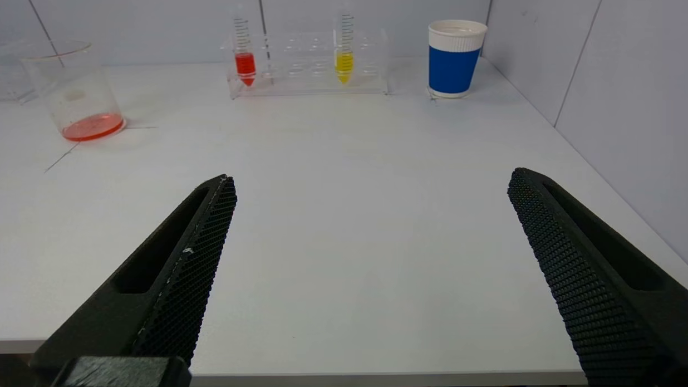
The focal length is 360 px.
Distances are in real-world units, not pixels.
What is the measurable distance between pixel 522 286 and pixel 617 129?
19.8 cm

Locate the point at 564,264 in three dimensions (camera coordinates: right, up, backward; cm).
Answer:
(5.7, -1.8, -9.3)

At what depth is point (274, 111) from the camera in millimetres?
506

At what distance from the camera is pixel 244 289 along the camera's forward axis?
0.26 metres

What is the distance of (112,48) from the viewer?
26.44 inches

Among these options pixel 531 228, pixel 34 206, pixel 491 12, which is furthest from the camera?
pixel 491 12

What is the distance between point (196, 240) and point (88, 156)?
1.392 feet

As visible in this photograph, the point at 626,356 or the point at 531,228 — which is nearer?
the point at 626,356

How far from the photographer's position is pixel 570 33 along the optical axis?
408mm

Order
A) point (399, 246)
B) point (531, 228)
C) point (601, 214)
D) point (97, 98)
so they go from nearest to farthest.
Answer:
point (531, 228)
point (399, 246)
point (601, 214)
point (97, 98)

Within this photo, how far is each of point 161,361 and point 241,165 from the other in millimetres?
352

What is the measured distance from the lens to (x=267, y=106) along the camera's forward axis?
516 millimetres

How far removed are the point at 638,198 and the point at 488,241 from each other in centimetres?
14.7

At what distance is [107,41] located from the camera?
66.4 cm

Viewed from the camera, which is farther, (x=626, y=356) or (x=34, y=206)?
(x=34, y=206)

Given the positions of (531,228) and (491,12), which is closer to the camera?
(531,228)

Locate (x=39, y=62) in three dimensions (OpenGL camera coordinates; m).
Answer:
(-0.335, 0.144, -0.397)

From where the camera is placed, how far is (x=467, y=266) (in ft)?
0.90

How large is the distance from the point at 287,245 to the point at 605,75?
1.133ft

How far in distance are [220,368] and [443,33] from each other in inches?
17.74

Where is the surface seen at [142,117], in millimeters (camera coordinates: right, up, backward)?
(-280, 105, -501)

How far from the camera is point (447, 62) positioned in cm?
48.6

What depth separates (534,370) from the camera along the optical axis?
0.21 meters
